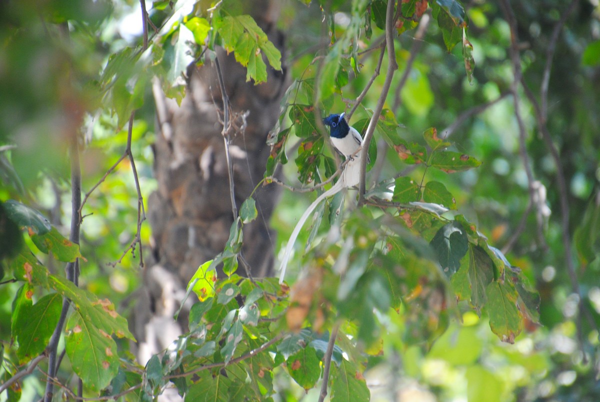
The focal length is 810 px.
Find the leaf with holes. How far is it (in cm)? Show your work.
Position in the image: (36, 326)
Endpoints: (18, 360), (54, 293)
Span in pixels = sqrt((54 - 18)**2 + (360 - 293)**2) = 76 px
Physical span ~ 10.8 cm
Distance from the camera = focal length * physical span / span in pixels = 810 * 10.8 / 76 = 115.1 cm
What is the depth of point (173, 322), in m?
1.473
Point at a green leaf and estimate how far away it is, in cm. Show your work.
Position in the image: (92, 308)
Endpoints: (49, 276), (135, 339)
Span in pixels = sqrt((135 - 49)**2 + (339 - 276)**2) = 107 px
Physical span ~ 15.4 cm
Distance from the camera = focal length * physical span / span in pixels = 810 * 15.4 / 107 = 116.6 cm
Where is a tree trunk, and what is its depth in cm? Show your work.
Position in the image: (205, 188)
Endpoints: (142, 362), (265, 14)
Span in pixels = sqrt((265 - 142)**2 + (362 - 14)**2) = 369 px
Physical span ~ 69.5 cm
Distance from the camera = focal length * physical span / span in pixels = 810 * 69.5 / 369 = 152.6 cm
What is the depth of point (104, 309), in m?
1.185
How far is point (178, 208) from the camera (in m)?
1.543
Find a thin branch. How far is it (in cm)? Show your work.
Position in the image: (71, 266)
Endpoints: (49, 401), (78, 135)
Span in pixels = sqrt((78 - 49)**2 + (401 - 135)**2) = 268 px
Physical span ~ 40.8 cm
Distance from the camera = focal length * physical span / span in pixels = 810 * 40.8 / 268 = 123.3 cm
